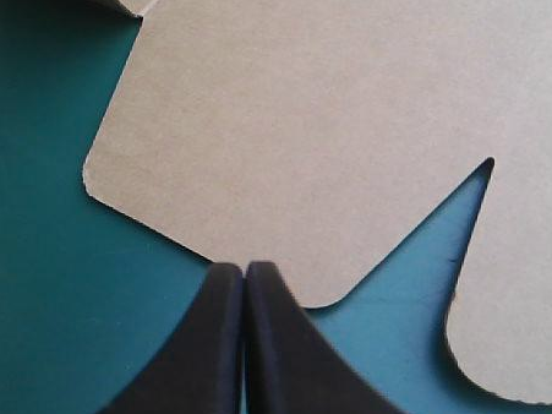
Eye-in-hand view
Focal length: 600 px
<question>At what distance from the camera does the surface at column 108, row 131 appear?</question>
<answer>About 25.8 cm</answer>
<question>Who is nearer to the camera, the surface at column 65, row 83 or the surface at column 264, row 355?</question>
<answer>The surface at column 264, row 355</answer>
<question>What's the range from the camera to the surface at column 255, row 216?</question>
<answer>About 24.3 cm</answer>
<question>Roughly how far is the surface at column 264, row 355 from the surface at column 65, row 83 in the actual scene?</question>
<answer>About 22.3 cm</answer>
